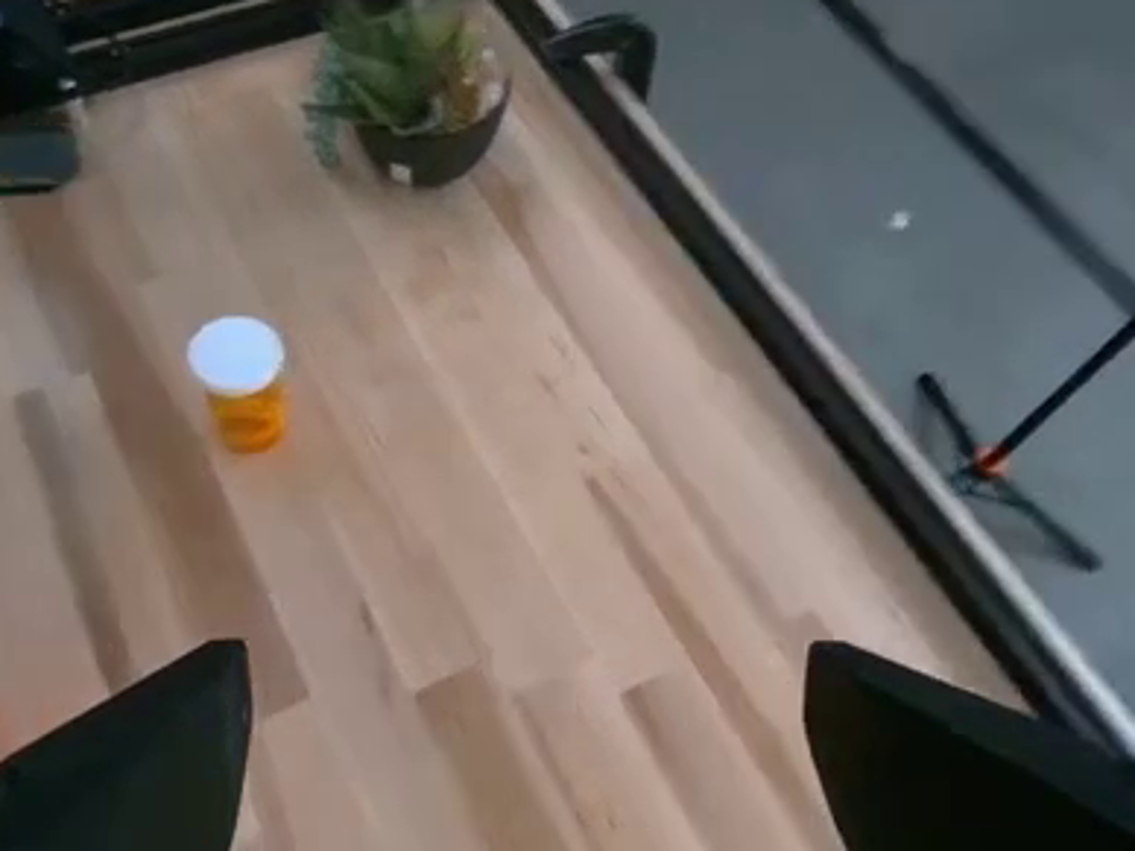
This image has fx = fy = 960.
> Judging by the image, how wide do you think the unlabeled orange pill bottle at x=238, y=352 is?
about 3.5 centimetres
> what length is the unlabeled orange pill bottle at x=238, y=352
about 7.2 centimetres
